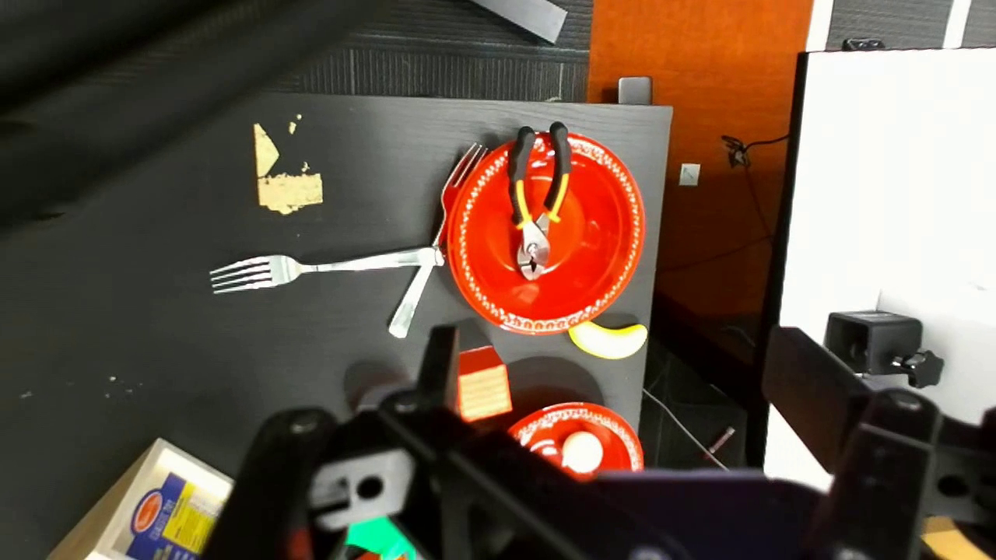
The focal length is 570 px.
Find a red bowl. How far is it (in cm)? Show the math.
Position in the image: (538, 306)
Opposite edges: (447, 249), (645, 222)
Apparent size = sqrt((645 - 447)^2 + (249 - 222)^2) = 200 px
Physical size ≈ 18.0 cm
Depth = focal length * physical size / apparent size = 570 * 18.0 / 200 = 51.3 cm
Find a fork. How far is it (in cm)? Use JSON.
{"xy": [268, 271], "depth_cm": 48.4}
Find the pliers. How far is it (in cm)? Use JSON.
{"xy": [534, 247], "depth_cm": 51.5}
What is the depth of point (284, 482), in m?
0.09
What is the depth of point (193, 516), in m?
0.48
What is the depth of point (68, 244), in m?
0.44
